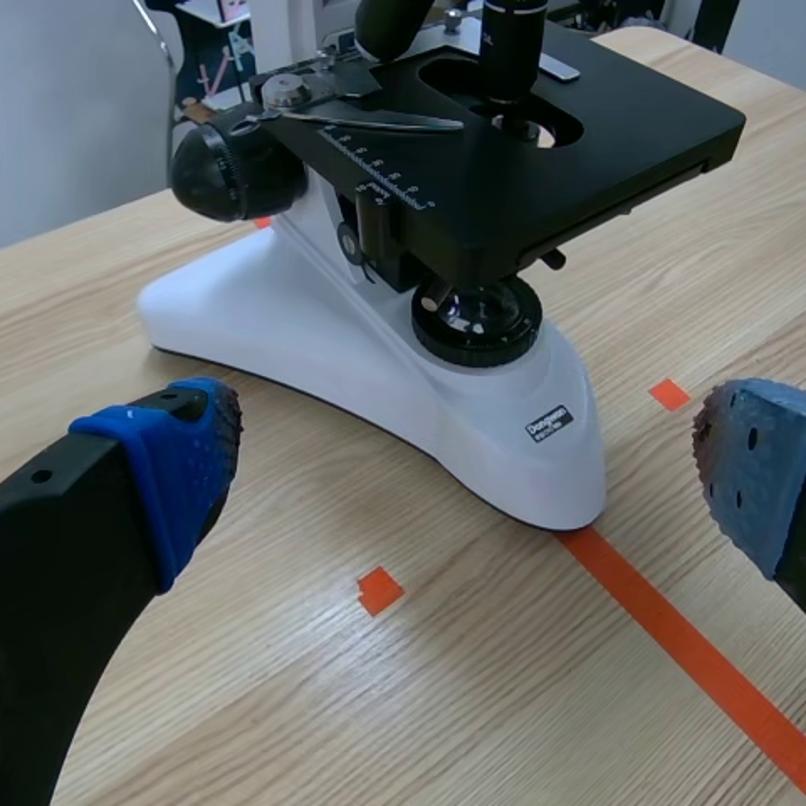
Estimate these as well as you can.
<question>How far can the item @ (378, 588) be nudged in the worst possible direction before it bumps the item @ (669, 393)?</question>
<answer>~7.7 in</answer>
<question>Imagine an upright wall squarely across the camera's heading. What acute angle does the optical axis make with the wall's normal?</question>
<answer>~50°</answer>
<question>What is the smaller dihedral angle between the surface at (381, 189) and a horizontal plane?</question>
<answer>~8°</answer>
